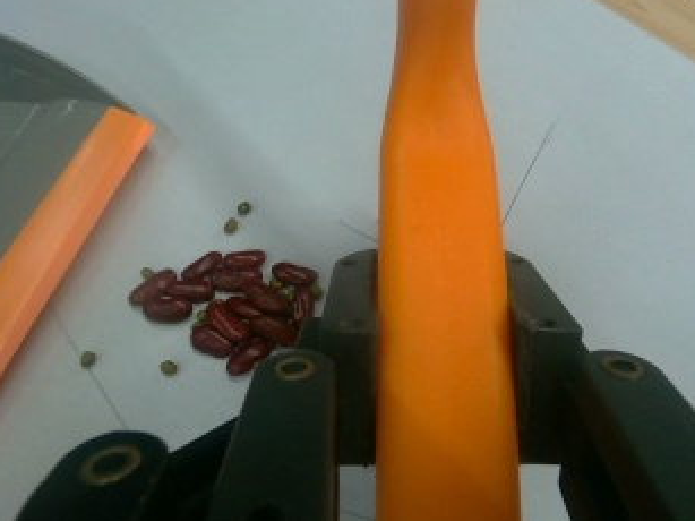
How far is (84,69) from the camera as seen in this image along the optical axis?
0.225 meters

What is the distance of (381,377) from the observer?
0.266 feet

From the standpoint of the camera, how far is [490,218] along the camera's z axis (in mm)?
91

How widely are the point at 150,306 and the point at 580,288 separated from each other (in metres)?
0.152

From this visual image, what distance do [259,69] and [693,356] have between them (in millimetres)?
212

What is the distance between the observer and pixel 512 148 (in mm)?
209

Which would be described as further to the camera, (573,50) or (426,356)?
(573,50)

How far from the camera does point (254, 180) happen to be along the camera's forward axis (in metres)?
0.197

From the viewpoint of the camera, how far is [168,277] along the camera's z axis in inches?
6.81

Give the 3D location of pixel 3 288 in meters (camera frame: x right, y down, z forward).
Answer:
(-0.108, 0.009, 0.162)

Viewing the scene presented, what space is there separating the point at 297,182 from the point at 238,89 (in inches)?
2.28

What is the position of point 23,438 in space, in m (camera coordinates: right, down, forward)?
(-0.095, 0.052, 0.151)

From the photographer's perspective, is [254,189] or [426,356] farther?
[254,189]

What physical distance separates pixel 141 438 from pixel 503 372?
0.053 metres

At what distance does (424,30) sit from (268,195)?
0.103 m

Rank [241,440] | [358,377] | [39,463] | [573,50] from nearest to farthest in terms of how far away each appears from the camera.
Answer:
[241,440], [358,377], [39,463], [573,50]

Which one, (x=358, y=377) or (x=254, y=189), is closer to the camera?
(x=358, y=377)

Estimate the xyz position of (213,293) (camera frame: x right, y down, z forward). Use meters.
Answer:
(-0.045, 0.011, 0.172)

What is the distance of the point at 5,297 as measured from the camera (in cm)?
16.1

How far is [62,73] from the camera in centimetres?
21.6

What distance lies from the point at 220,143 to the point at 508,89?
13.3 centimetres

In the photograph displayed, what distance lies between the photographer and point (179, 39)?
0.774ft

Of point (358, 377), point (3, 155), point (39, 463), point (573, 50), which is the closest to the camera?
point (358, 377)
